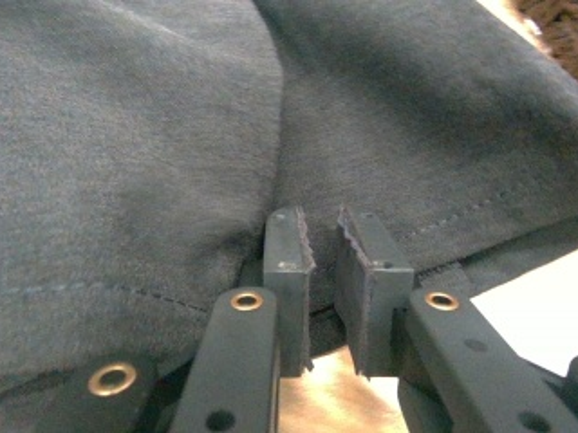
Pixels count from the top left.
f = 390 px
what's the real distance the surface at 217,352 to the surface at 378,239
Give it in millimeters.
around 44 mm
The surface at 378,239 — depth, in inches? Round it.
around 3 in
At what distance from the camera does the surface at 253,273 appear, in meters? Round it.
around 0.09 m
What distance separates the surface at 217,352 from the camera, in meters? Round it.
around 0.06 m
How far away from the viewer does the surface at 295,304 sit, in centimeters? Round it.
around 8 cm
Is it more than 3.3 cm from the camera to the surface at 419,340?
yes
